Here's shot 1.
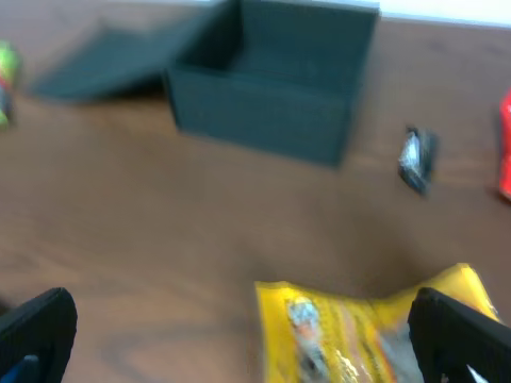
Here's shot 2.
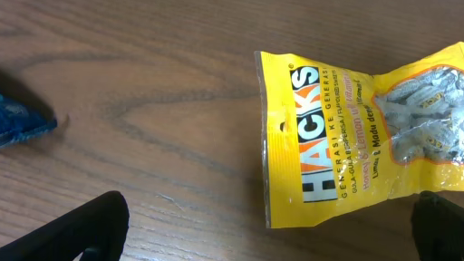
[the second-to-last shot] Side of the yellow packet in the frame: right.
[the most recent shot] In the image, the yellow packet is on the right.
